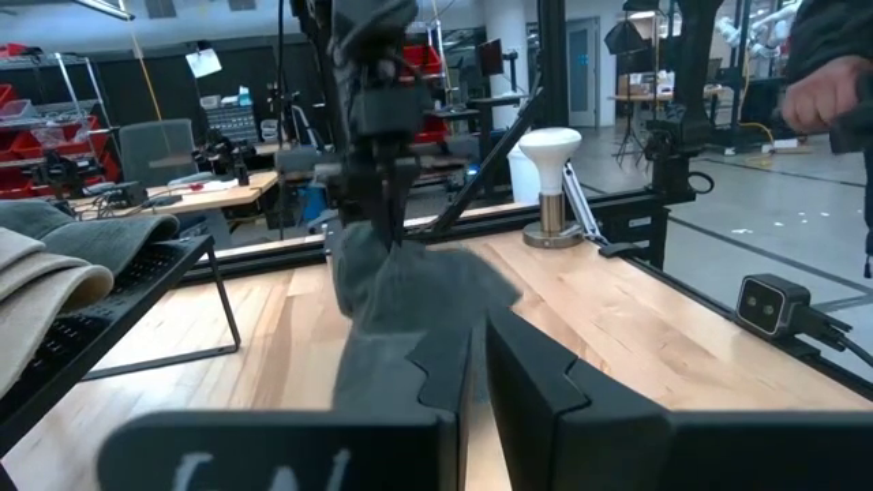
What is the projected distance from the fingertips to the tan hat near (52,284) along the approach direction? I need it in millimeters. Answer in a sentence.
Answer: Along the gripper's pointing direction, the tan hat near (52,284) lies ahead of the fingertips by 96 mm.
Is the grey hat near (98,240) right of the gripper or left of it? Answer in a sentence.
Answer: The grey hat near (98,240) lies to the gripper's left.
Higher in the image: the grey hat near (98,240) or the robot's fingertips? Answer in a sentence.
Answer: In the image, the grey hat near (98,240) appears higher than the robot's fingertips.
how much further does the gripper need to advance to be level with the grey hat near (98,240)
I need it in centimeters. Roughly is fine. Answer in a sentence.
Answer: Looking down the gripper's axis, the fingertips are behind the grey hat near (98,240) by 23 cm.
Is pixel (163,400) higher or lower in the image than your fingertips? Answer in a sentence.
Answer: In the image, pixel (163,400) appears lower than the fingertips.
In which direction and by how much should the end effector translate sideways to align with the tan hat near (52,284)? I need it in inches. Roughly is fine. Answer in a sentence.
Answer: Lining my fingers up with the tan hat near (52,284) takes a sideways move of 8 in to the left.
